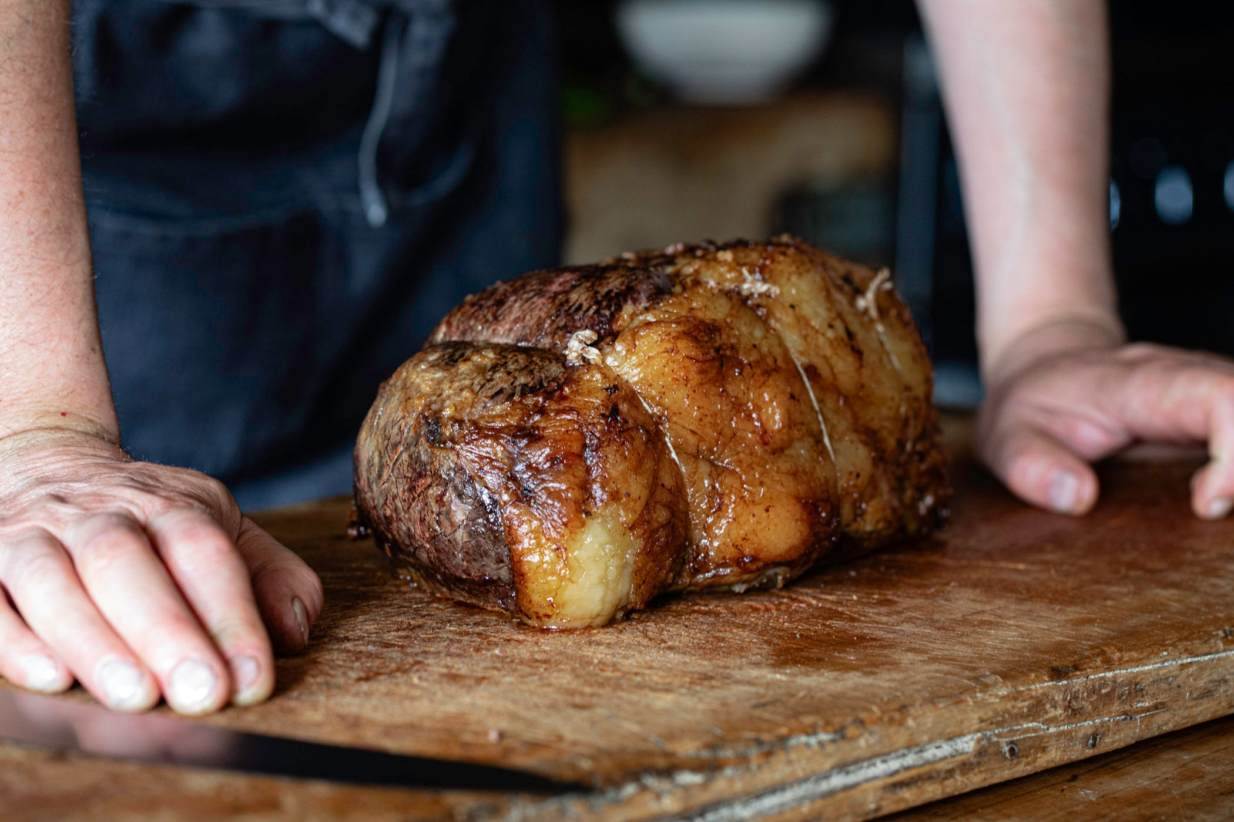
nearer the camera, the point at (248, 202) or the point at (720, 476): the point at (720, 476)
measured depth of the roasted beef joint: 64 centimeters
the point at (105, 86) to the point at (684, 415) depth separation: 20 centimeters
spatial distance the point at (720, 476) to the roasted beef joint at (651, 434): 4 centimeters
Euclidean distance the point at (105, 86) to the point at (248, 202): 10 centimeters
